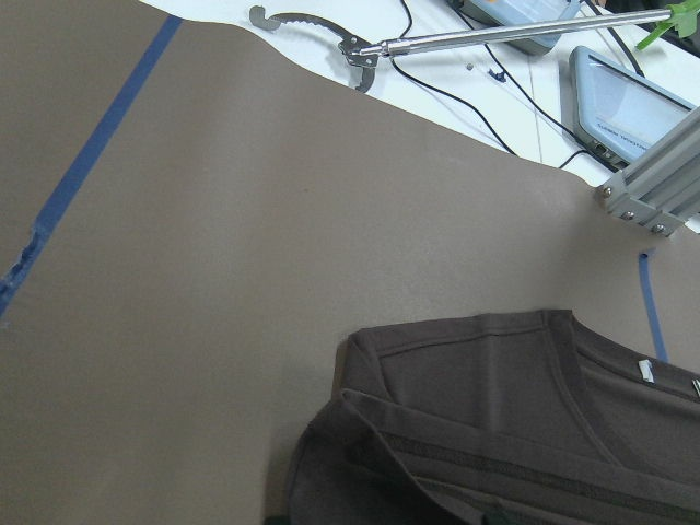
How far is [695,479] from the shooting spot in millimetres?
318

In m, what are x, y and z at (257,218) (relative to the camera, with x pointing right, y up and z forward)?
(-0.055, 0.028, 0.300)

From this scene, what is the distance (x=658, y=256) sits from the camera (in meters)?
0.43

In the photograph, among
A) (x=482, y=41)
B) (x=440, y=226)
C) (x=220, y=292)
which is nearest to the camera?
(x=220, y=292)

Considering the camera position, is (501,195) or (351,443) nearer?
(351,443)

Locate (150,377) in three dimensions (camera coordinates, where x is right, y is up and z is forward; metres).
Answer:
(-0.092, -0.051, 0.233)

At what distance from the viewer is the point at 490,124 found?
0.63 m

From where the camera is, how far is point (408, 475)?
0.24 metres

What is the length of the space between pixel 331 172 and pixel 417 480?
0.20 meters

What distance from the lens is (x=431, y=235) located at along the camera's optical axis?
1.132 ft

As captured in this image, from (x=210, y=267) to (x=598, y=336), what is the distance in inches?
10.42

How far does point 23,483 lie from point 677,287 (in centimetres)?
45.8

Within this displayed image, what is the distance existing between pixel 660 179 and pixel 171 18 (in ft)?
1.26

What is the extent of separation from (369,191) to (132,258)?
15.7 centimetres

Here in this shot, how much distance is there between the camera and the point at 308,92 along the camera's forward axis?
0.37 m

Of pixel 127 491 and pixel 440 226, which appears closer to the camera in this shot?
pixel 127 491

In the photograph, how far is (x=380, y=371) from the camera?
27.7 centimetres

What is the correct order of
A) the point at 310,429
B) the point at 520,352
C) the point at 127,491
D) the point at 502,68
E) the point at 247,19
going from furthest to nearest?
1. the point at 502,68
2. the point at 247,19
3. the point at 520,352
4. the point at 310,429
5. the point at 127,491

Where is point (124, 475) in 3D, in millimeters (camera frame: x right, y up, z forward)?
(-93, -87, 210)

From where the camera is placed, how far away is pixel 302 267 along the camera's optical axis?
0.29 m

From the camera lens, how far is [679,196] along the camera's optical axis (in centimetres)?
40.4

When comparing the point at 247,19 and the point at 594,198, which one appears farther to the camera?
the point at 247,19

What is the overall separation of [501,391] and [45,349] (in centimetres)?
23.8
